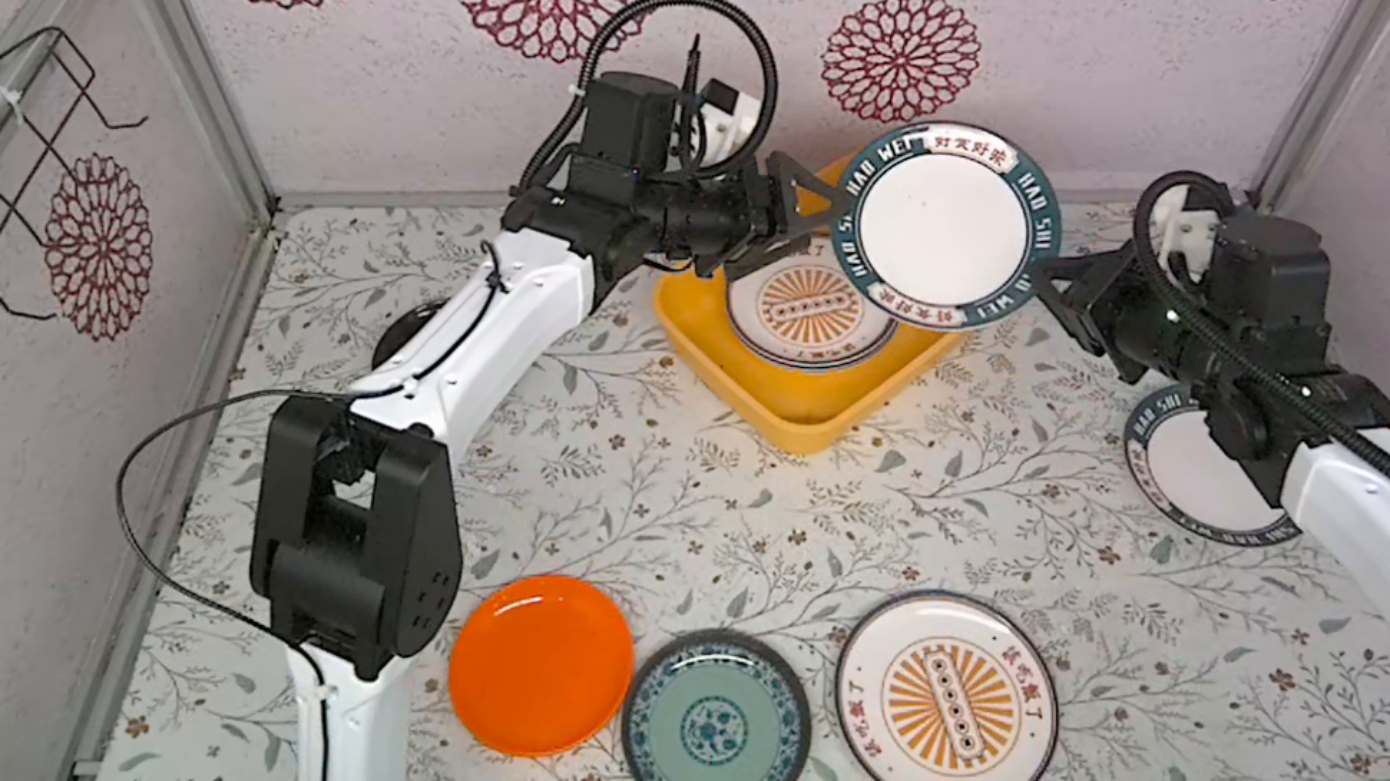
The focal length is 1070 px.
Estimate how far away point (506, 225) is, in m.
0.68
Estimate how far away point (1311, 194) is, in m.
1.24
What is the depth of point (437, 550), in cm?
54.8
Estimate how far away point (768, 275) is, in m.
1.14
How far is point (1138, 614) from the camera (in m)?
0.92
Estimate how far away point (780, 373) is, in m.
1.06
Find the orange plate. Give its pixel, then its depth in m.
(539, 665), 0.875 m
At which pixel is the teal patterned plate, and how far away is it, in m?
(717, 724), 0.859 m
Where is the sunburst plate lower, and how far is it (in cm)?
(942, 701), 87.0 cm
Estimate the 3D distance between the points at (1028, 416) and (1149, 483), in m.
0.13
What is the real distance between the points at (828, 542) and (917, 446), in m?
0.14
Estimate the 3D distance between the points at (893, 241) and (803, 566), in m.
0.31
